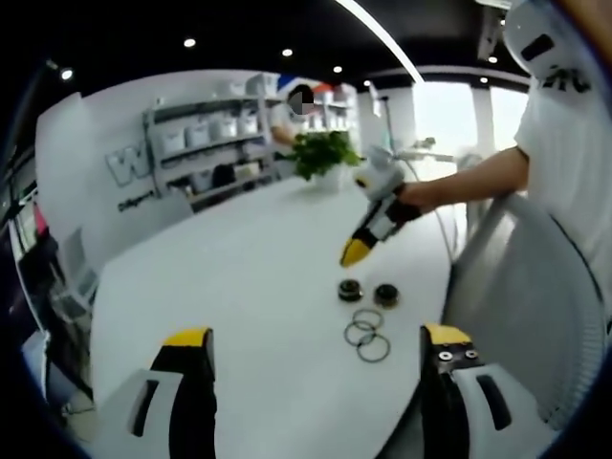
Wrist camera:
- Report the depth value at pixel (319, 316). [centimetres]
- 30.2cm
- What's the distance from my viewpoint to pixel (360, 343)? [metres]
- 0.242m
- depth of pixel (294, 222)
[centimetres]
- 67.5cm
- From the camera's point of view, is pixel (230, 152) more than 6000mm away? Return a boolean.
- false
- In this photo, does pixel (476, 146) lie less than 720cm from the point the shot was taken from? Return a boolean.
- true
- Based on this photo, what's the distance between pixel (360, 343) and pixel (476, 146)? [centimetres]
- 509.1cm
